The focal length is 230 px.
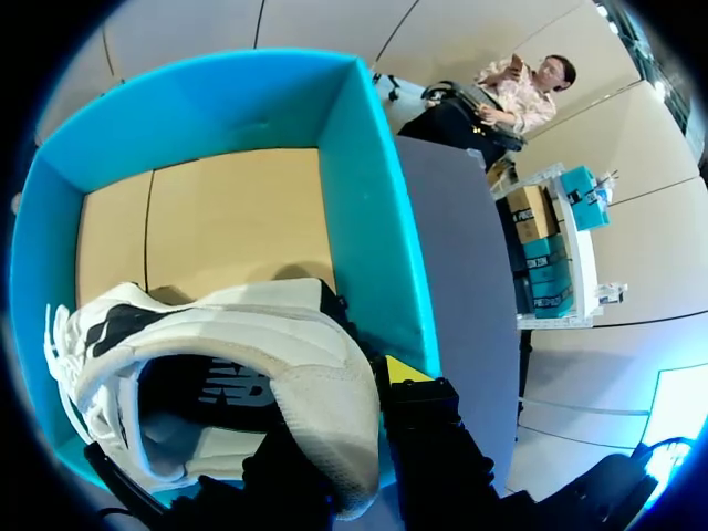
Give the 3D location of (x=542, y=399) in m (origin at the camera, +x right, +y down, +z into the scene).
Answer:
(1.298, 0.961, 1.188)

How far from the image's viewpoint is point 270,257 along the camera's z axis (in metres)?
0.216

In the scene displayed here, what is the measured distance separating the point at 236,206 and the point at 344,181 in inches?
4.73

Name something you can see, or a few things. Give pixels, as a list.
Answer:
- shoe [222, 344]

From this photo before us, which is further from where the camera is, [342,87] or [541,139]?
[541,139]

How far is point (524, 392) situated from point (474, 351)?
1721mm

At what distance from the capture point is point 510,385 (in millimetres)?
340

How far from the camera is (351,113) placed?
0.492 ft

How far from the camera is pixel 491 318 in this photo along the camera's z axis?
0.332 m

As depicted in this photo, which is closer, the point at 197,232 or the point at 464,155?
the point at 197,232

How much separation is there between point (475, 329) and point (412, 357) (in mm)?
233

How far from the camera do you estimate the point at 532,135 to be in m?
1.425

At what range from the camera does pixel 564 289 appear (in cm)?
96.6

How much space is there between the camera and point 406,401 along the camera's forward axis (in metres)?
0.075

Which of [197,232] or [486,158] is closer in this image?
[197,232]

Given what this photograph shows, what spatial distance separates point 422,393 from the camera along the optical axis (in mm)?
79

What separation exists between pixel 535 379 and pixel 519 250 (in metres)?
1.060

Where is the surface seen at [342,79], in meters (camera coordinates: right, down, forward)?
(-0.023, -0.163, 0.146)
